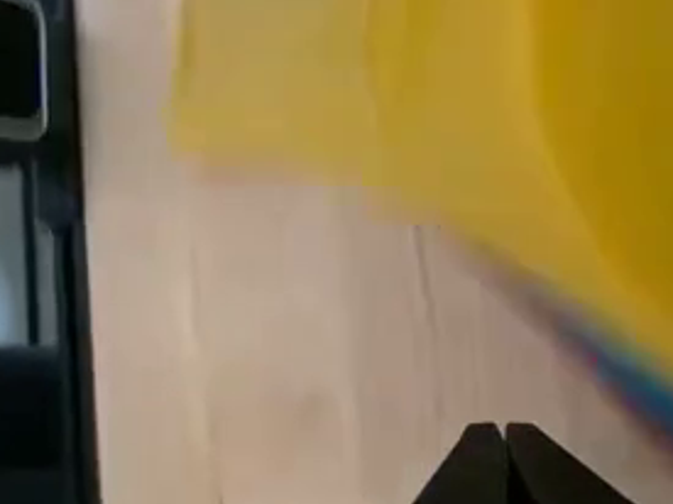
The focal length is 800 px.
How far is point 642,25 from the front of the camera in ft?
0.386

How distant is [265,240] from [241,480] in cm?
5.5

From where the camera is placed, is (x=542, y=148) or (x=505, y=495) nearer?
(x=505, y=495)

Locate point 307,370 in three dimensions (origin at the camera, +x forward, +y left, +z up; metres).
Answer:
(0.169, 0.006, -0.025)

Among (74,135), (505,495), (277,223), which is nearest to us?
(505,495)

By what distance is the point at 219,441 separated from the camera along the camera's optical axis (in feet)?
0.622

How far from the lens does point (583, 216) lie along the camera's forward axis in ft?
0.402

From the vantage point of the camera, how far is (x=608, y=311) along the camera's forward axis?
119mm

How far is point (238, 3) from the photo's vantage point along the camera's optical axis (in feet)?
0.651

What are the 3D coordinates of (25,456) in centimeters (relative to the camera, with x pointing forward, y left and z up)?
(25.2, 9.5, -6.3)

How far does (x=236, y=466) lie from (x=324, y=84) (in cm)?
8.8

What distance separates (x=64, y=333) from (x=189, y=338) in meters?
0.063

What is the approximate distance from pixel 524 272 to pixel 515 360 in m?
0.015

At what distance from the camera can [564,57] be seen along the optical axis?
12.7 centimetres

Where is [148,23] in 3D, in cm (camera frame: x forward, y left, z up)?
(22.8, 5.0, 6.1)

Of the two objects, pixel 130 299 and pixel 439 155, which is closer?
pixel 439 155

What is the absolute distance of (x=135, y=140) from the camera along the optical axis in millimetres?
228

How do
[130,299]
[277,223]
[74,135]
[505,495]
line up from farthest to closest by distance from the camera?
[74,135], [130,299], [277,223], [505,495]

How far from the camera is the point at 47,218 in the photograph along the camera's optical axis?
0.831 feet

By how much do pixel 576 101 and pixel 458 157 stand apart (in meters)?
0.026

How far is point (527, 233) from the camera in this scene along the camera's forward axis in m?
0.131

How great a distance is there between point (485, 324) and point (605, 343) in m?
0.024

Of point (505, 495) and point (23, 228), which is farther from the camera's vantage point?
point (23, 228)
